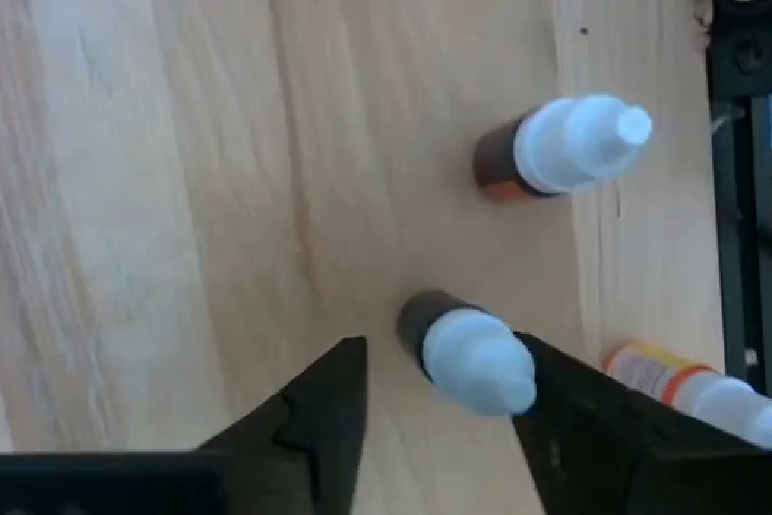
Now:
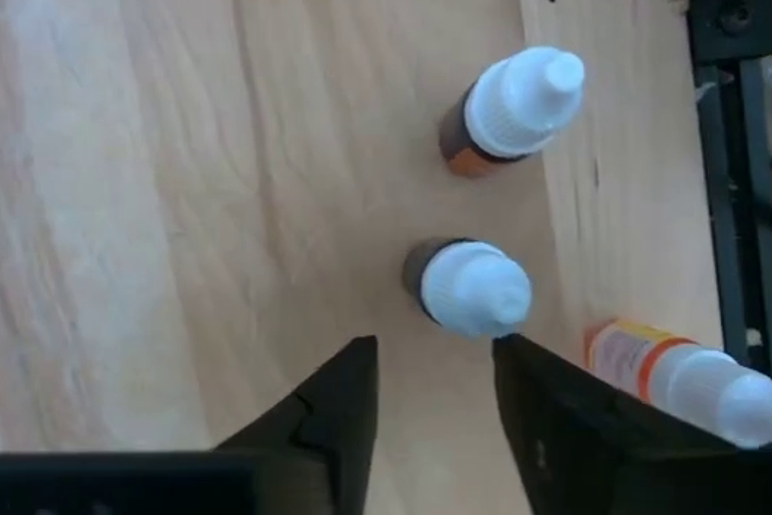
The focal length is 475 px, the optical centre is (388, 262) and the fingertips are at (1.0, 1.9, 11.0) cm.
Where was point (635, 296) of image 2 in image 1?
[648, 319]
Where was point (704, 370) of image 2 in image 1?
[728, 402]
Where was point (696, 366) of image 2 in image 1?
[721, 397]
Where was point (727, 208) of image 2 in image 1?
[734, 235]
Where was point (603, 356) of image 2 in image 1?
[622, 378]
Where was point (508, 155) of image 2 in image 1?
[551, 192]
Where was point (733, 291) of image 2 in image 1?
[735, 314]
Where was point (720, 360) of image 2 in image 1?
[740, 389]
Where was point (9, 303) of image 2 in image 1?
[30, 323]
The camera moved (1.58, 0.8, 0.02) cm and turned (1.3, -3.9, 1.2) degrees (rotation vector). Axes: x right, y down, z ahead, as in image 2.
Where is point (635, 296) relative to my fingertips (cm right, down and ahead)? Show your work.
In image 1: (648, 319)
Lens distortion: small
Without the rotation = (648, 319) rotated by (-1.3, 3.9, -1.2) degrees = (694, 327)
Disparity in x = 694 - 635 = 59 px
Pixels from centre = 694 - 388 = 306 px
Depth = (focal length × move right - pixels from centre × move ahead) / disparity = (475 × 1.58 - 306 × 0.02) / 59 = (750.5 - 6.12) / 59 = 744.38 / 59 = 12.6 cm
Right of the camera = (x - centre x) × depth / focal length = (635 - 388) × 12.6 / 475 = 6.6 cm
Down from the camera = (y - centre y) × depth / focal length = (296 - 262) × 12.6 / 475 = 0.9 cm
From the fingertips = (right, down, depth) - fingertips = (6.6, 0.9, 12.6) - (1.0, 1.9, 11.0) = (5.6, -1.0, 1.6) cm
Between the fingers? no
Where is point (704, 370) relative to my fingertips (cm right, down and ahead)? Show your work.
In image 1: (728, 402)
Lens distortion: small
Without the rotation = (728, 402) rotated by (-1.3, 3.9, -1.2) degrees = (785, 414)
Disparity in x = 785 - 704 = 81 px
Pixels from centre = 785 - 388 = 397 px
Depth = (focal length × move right - pixels from centre × move ahead) / disparity = (475 × 1.58 - 397 × 0.02) / 81 = (750.5 - 7.94) / 81 = 742.56 / 81 = 9.2 cm
Right of the camera = (x - centre x) × depth / focal length = (704 - 388) × 9.2 / 475 = 6.1 cm
Down from the camera = (y - centre y) × depth / focal length = (370 - 262) × 9.2 / 475 = 2.1 cm
From the fingertips = (right, down, depth) - fingertips = (6.1, 2.1, 9.2) - (1.0, 1.9, 11.0) = (5.1, 0.2, -1.8) cm
Between the fingers? no
